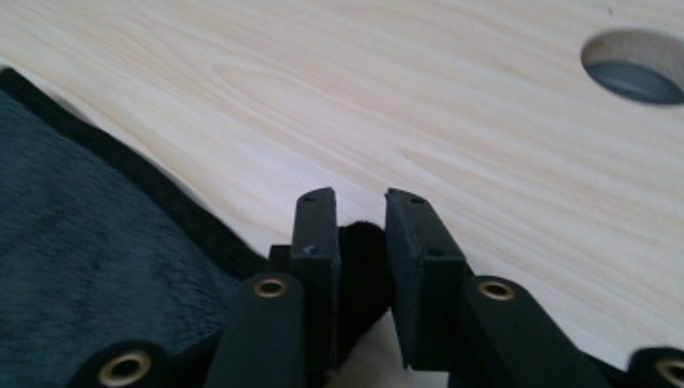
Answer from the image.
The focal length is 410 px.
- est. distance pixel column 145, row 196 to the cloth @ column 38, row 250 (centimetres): 3.9
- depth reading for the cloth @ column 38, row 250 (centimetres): 13.3
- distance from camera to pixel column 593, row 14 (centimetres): 20.0
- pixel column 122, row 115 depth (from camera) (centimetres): 18.0
